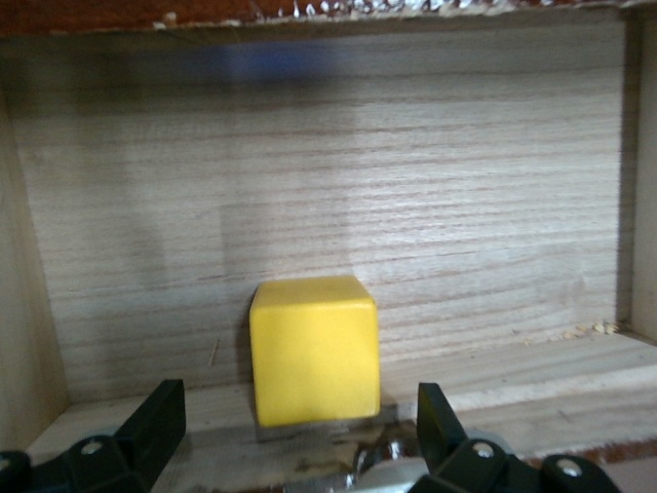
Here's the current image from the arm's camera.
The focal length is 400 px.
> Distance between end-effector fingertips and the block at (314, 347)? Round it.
approximately 3 centimeters
